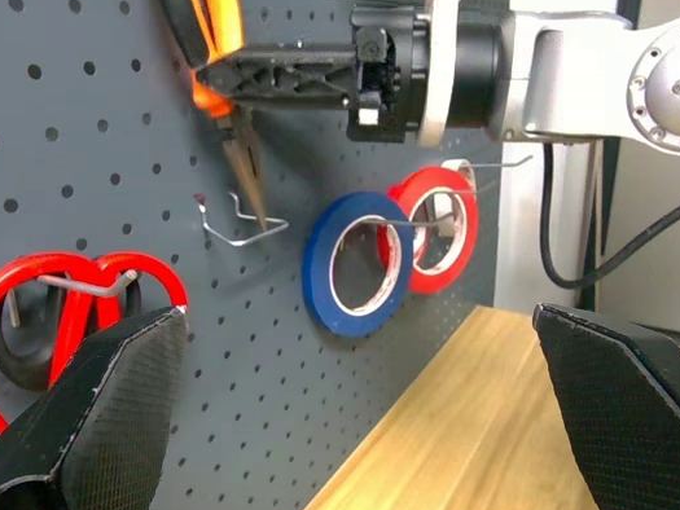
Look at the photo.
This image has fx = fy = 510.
As seen in the photo, which lies farther from the camera: pixel (x=624, y=465) or pixel (x=210, y=478)?
1: pixel (x=210, y=478)
2: pixel (x=624, y=465)
1
In this picture, how far from the camera is pixel (x=617, y=488)?
1: 7.6 centimeters
2: 12.3 centimeters
3: 4.8 centimeters
1
Which of pixel (x=316, y=167) and pixel (x=206, y=372) is at the front, depth-wise?
1: pixel (x=316, y=167)
2: pixel (x=206, y=372)
2
nearer the camera? pixel (x=262, y=258) or pixel (x=96, y=105)
1: pixel (x=96, y=105)
2: pixel (x=262, y=258)
1
distance pixel (x=316, y=167) and pixel (x=206, y=372)
1: 22.6 centimeters
2: 15.3 centimeters
2
